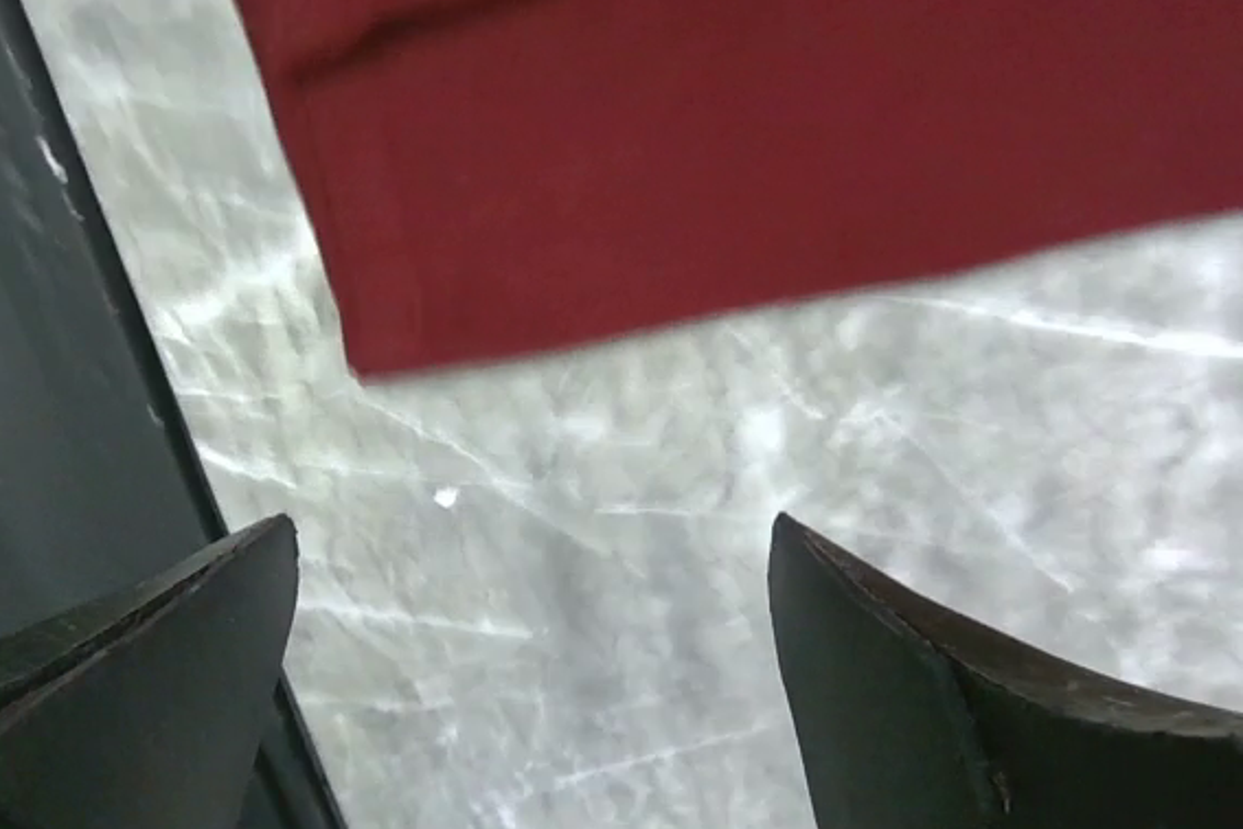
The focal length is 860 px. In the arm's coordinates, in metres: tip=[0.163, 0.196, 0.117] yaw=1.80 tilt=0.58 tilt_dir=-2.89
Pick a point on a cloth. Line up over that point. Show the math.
Cloth: at (568, 126)
Going straight down, the gripper lands at: (549, 382)
Offset right in the image: about 0.006 m
Offset up in the image: about 0.074 m
Image right, in the arm's axes = (cos(yaw), sin(yaw)) = (cos(1.80), sin(1.80)) = (-0.227, 0.974)
Image up, in the arm's axes = (-sin(yaw), cos(yaw)) = (-0.974, -0.227)
Move = offset right * image right + offset up * image up = 0.006 * (-0.227, 0.974) + 0.074 * (-0.974, -0.227) = (-0.073, -0.011) m
New position = tip + move = (0.163, 0.196) + (-0.073, -0.011) = (0.090, 0.185) m
Distance to move = sqrt((-0.073)^2 + (-0.011)^2) = 0.074 m
Already lined up (within 0.02 m)? 0.074 >= 0.02, so no
